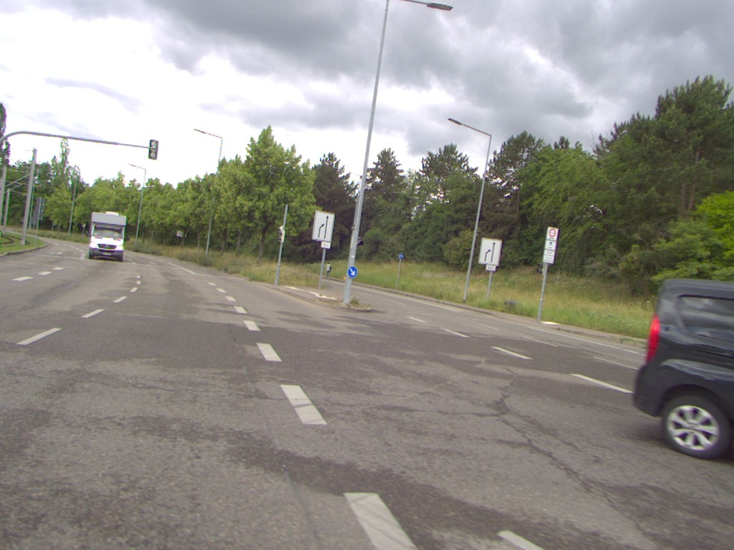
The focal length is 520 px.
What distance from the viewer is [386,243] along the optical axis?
64686 mm

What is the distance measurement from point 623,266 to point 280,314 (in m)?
28.0

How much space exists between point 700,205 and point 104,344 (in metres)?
43.6

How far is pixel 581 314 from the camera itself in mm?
27584

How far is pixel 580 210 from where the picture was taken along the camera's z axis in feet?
144

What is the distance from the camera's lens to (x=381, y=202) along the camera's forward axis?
68583 millimetres

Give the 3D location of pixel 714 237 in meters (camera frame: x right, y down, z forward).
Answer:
(20.80, -2.18, 31.80)

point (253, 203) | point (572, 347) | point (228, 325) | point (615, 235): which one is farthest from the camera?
point (615, 235)

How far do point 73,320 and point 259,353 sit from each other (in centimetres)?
373

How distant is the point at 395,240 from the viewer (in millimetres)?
63477

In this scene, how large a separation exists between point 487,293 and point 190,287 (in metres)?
23.7

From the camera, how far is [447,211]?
6349 cm

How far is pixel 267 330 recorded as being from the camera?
37.0ft

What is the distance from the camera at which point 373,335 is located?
12.9 meters

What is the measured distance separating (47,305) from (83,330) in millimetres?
3430

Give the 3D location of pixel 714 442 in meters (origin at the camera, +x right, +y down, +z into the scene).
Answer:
(4.21, 1.96, 6.41)

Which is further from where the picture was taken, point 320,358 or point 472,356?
point 472,356

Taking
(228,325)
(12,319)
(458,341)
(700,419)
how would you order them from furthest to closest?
(458,341) → (228,325) → (12,319) → (700,419)

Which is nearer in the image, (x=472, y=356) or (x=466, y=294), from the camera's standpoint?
(x=472, y=356)

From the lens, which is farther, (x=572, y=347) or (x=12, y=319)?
(x=572, y=347)

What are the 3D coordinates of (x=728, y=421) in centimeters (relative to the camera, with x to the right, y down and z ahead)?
(363, 142, 530)

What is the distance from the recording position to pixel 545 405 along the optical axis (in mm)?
7348

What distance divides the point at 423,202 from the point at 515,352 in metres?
58.8
